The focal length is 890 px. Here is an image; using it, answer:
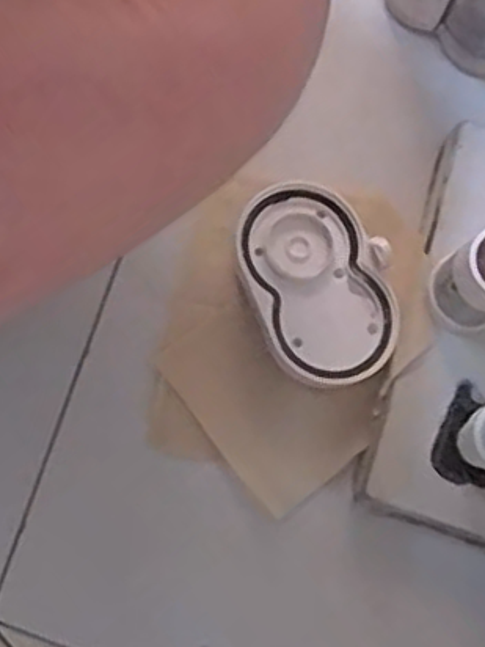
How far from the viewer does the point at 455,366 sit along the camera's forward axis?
536 millimetres

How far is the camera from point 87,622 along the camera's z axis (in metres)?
0.542

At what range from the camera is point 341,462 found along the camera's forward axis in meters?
0.551

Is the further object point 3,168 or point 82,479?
point 82,479

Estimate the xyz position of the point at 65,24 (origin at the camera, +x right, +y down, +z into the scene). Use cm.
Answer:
(-3.1, -5.1, 14.7)

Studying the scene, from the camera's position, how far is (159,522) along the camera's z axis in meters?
0.555

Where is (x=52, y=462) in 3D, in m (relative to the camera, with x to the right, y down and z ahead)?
(-0.118, 0.085, 0.559)

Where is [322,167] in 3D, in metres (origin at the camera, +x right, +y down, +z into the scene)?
(0.054, -0.107, 0.603)

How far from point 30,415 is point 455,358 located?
0.261 meters

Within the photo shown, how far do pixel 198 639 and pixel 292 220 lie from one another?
0.254 metres

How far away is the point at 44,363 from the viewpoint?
22.30 inches

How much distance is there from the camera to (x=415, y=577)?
54.9cm

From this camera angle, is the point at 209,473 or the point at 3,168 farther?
the point at 209,473

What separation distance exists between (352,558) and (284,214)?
8.24 inches

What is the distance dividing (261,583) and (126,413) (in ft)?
0.417

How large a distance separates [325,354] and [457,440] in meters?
0.092

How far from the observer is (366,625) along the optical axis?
544 mm

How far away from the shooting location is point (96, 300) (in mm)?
568

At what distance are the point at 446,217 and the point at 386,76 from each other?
0.119m

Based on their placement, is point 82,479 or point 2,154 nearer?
point 2,154

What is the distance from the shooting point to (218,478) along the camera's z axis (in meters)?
0.553
